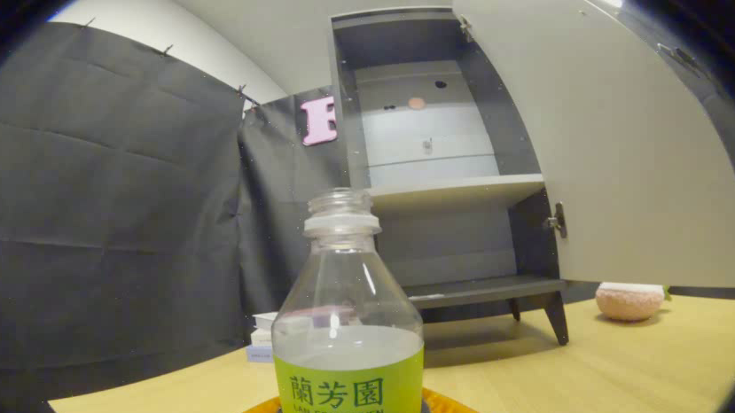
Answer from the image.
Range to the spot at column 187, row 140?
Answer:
104.6 cm.
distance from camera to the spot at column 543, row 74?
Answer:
36.1 cm.
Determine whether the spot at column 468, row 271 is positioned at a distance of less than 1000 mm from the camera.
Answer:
Yes.
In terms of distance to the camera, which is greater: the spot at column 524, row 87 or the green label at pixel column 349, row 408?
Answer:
The spot at column 524, row 87.
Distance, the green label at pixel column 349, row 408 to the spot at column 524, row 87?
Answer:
59.4 cm.
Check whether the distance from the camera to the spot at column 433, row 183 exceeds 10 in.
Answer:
Yes.
